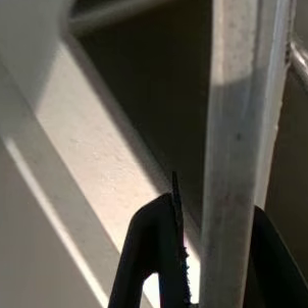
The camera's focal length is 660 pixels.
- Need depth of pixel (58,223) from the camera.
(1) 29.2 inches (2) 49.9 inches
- 1
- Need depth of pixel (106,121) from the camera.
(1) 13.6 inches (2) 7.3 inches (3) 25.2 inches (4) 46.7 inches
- 3
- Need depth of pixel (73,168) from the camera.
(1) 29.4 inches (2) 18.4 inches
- 1
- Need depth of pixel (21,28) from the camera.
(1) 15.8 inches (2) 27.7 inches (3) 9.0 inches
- 2
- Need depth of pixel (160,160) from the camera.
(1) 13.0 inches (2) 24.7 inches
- 2
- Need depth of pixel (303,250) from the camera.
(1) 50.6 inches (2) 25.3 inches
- 2
